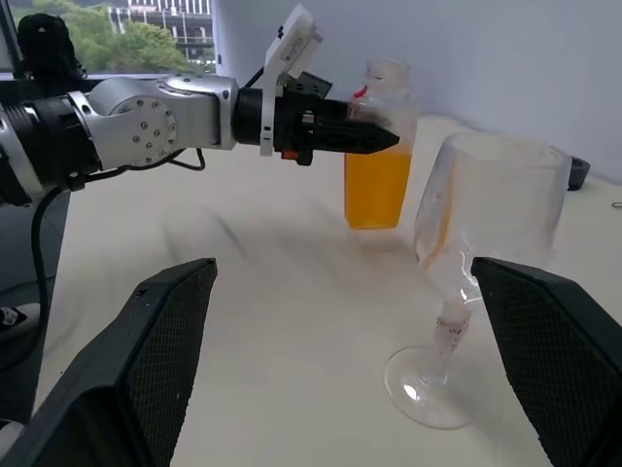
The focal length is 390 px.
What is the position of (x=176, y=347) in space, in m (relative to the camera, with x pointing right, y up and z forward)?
(-0.024, -0.022, 0.073)

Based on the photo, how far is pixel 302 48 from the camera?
1.026ft

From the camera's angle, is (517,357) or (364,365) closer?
(517,357)

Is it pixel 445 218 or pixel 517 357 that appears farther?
pixel 445 218

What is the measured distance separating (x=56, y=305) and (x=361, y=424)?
0.884 ft

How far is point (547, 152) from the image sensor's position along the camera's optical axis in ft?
0.688

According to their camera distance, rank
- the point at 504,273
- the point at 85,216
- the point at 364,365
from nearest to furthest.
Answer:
the point at 504,273 → the point at 364,365 → the point at 85,216

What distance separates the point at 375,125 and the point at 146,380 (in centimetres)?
32.7

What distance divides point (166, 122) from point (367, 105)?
0.580 feet

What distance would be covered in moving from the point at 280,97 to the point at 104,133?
5.73 inches

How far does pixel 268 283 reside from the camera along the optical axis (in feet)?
1.205

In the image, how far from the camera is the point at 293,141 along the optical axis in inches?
13.68

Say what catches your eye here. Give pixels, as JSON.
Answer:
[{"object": "glass", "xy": [492, 204]}]

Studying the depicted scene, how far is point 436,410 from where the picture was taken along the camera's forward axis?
26.1cm

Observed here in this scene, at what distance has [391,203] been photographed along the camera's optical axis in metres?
0.409

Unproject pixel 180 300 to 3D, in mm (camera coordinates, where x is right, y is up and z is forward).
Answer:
(-25, -14, 77)

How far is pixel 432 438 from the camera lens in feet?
0.797

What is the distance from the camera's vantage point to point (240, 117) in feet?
1.126
